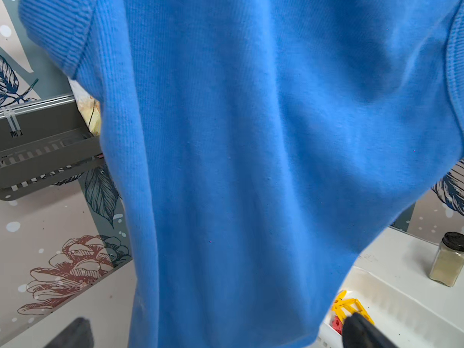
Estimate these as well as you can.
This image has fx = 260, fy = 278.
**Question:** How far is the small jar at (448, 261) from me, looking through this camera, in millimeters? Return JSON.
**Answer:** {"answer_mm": 530}

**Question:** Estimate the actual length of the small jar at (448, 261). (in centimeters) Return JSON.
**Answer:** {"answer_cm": 10.9}

